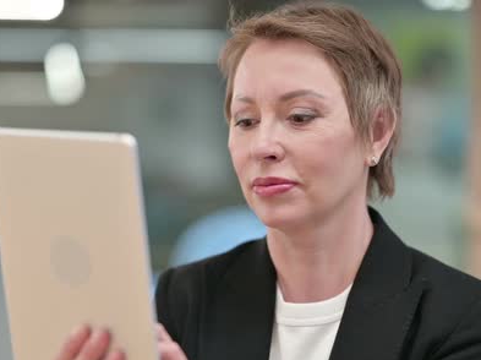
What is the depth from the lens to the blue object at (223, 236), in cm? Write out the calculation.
Edges: (169, 264), (264, 226)
True size across the view: about 42.1 cm
Size in the image = sqrt((264 - 169)^2 + (264 - 226)^2) = 102 px
Focal length: about 1010 px
Depth = focal length * true size / size in the image = 1010 * 42.1 / 102 = 416.9 cm
